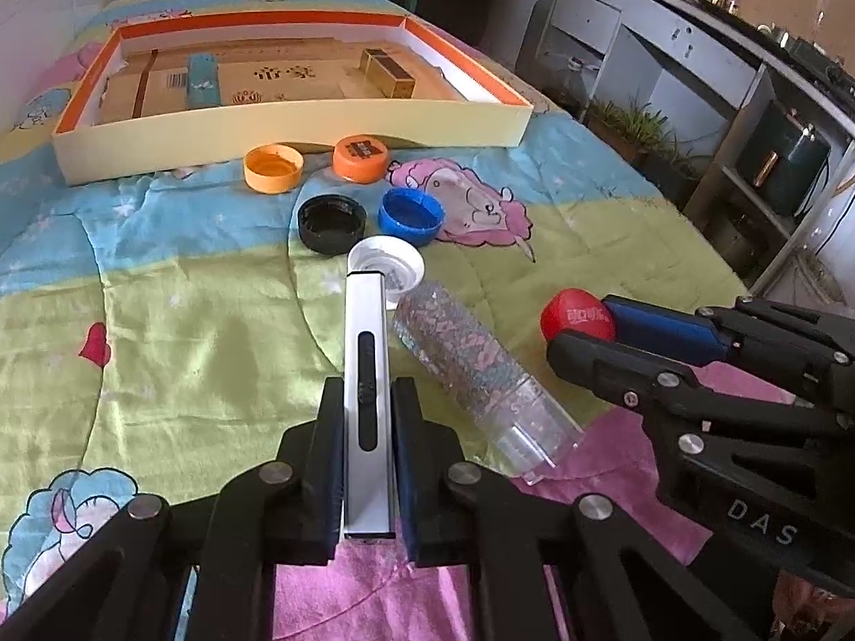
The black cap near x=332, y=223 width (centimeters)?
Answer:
3.0 cm
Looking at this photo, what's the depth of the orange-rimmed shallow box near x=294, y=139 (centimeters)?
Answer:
22.6 cm
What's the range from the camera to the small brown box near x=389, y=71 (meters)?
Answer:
0.295 m
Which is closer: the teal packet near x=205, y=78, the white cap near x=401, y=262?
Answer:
The white cap
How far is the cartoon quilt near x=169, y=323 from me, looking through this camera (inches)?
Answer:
5.8 in
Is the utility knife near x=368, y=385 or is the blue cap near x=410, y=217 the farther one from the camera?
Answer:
The blue cap
